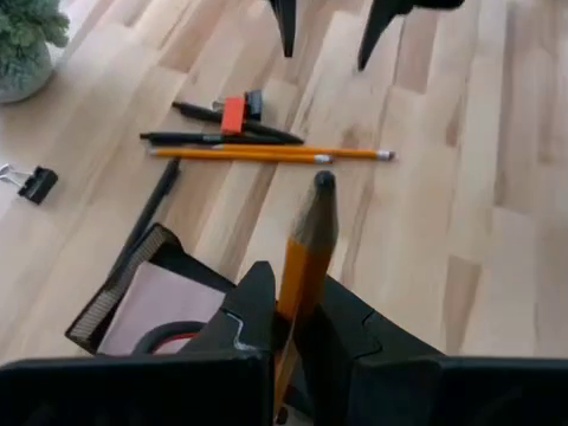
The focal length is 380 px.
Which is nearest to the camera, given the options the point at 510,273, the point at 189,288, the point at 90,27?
the point at 189,288

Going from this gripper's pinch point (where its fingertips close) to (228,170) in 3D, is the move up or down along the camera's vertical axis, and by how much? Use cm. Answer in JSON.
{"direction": "up", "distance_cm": 6.2}

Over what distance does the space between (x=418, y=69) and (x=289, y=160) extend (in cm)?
21.3

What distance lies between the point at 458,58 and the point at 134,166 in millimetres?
409

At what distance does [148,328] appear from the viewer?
285 millimetres

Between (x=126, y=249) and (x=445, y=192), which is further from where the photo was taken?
(x=445, y=192)

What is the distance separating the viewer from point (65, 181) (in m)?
0.35

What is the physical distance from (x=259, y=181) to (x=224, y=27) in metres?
0.22

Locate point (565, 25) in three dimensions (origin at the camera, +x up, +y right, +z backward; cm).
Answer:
(25.2, 37.7, -53.8)

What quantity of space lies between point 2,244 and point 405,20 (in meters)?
0.53

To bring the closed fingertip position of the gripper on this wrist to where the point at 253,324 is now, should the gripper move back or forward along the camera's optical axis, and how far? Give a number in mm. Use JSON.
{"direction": "back", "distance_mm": 41}

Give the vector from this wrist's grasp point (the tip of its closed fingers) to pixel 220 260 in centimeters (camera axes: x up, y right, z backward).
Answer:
(-2.3, -6.0, -22.9)

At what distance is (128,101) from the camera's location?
40.2 centimetres

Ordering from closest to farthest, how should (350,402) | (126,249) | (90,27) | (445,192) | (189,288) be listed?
(350,402) < (189,288) < (126,249) < (445,192) < (90,27)

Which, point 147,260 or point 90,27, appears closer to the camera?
point 147,260

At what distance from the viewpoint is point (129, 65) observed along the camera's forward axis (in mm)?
424

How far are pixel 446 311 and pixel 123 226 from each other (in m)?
0.30

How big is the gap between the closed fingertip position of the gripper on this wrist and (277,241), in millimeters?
245

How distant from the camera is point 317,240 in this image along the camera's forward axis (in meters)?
0.07

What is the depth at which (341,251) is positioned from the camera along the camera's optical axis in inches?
14.08

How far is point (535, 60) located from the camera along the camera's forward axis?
502mm

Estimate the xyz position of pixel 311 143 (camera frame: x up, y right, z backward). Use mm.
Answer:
(73, 29, -406)

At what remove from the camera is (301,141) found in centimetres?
40.2

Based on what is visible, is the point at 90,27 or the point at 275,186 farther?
the point at 90,27

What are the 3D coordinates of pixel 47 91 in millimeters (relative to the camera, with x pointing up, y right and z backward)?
(131, -255, -396)

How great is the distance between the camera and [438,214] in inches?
15.23

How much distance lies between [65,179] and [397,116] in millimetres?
353
